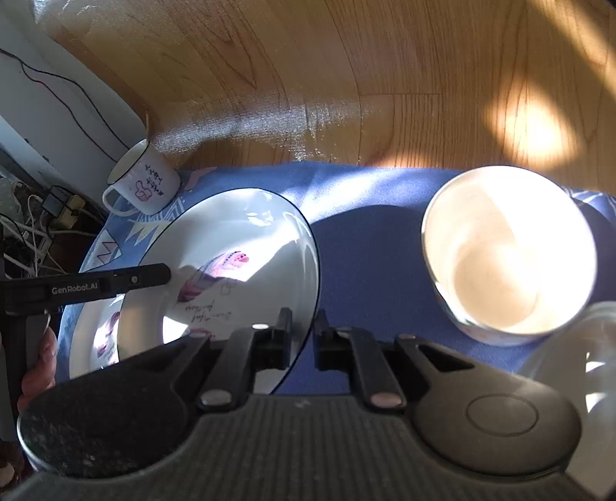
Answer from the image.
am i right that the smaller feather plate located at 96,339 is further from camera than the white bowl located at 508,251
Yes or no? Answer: Yes.
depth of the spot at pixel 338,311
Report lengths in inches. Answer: 8.3 in.
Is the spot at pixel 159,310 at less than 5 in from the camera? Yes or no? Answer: No.
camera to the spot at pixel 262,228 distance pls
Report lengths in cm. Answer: 18.8 cm.
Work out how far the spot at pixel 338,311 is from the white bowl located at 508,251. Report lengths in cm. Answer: 14.0 cm.
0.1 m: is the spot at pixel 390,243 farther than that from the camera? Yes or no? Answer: Yes.
